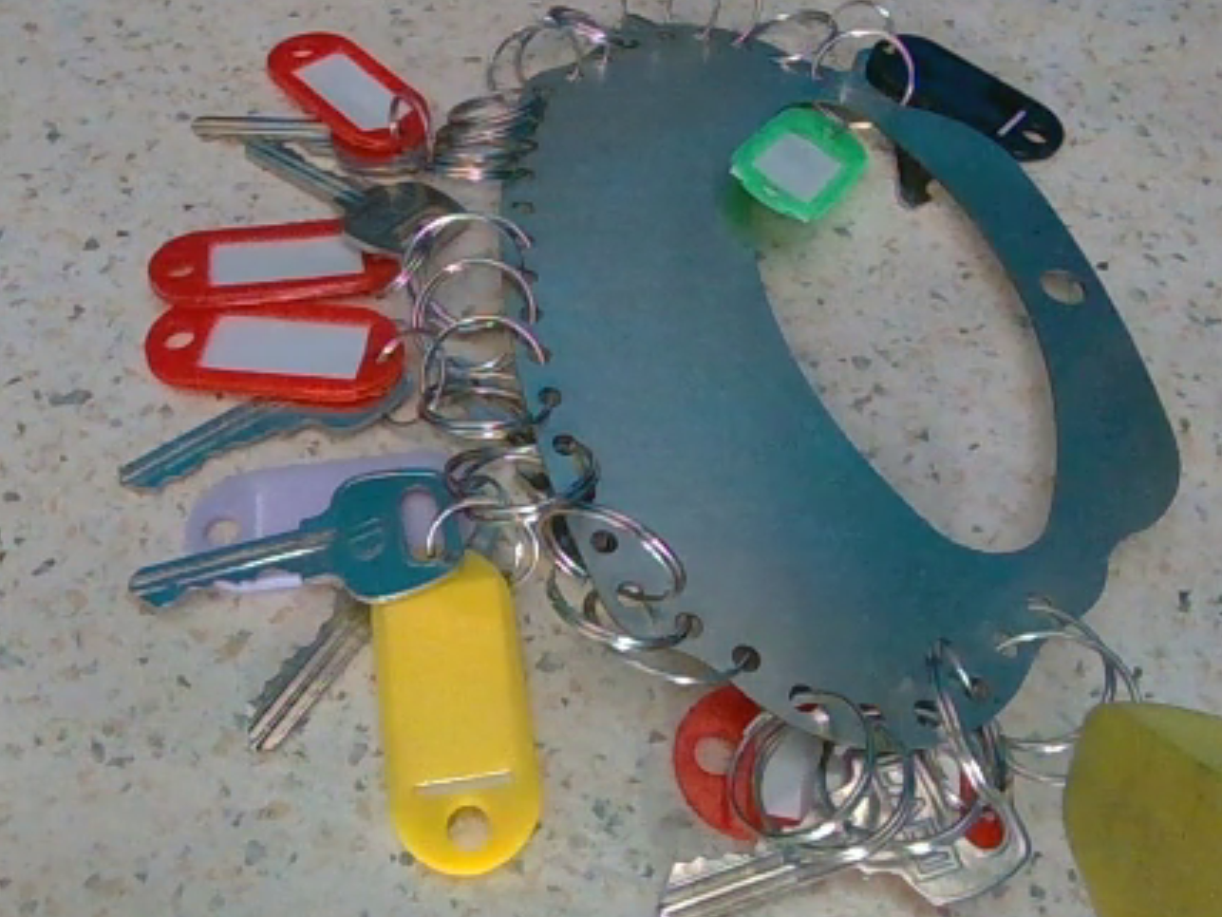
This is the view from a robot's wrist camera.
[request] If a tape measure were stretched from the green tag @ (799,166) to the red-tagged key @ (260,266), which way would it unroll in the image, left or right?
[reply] Left
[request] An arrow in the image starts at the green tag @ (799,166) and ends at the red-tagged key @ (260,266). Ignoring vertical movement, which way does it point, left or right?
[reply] Left
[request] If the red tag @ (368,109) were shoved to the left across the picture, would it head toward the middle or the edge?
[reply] The edge
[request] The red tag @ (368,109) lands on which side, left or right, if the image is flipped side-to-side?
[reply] Right
